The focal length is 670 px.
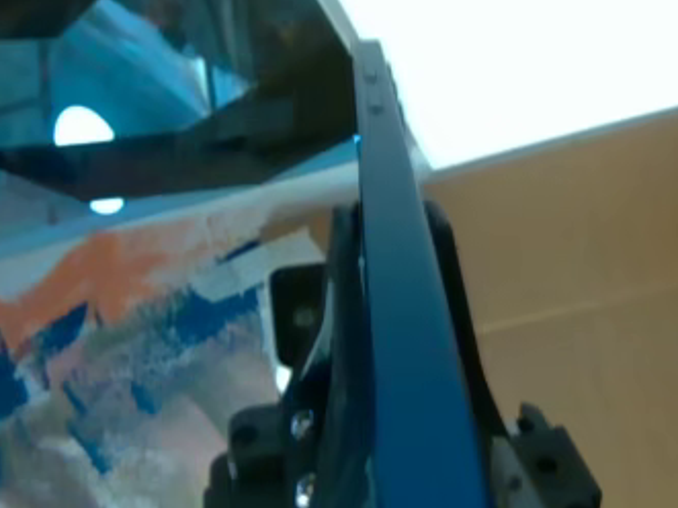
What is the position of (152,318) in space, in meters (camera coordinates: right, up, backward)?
(-0.258, -0.091, -0.973)

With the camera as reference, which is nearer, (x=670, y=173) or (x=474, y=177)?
(x=670, y=173)

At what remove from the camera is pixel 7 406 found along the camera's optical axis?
1.022 metres

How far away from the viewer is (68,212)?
3.305 feet

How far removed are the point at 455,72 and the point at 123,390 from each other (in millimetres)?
634

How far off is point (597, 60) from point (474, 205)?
0.265 m

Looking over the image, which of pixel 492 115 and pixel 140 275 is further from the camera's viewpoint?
pixel 140 275

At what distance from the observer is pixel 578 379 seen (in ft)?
2.613

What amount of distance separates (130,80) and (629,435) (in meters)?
0.697

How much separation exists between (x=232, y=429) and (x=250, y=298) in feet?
2.466

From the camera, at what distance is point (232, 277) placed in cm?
94.5

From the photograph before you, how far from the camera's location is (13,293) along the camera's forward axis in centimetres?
105.4

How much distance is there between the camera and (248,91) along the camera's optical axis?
772mm

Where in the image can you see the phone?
(394,341)

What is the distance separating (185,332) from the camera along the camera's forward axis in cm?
95.3

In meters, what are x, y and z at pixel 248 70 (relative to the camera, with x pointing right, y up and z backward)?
(-0.094, 0.197, -0.731)

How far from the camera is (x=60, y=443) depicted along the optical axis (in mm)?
985

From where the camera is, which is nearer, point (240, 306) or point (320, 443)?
point (320, 443)
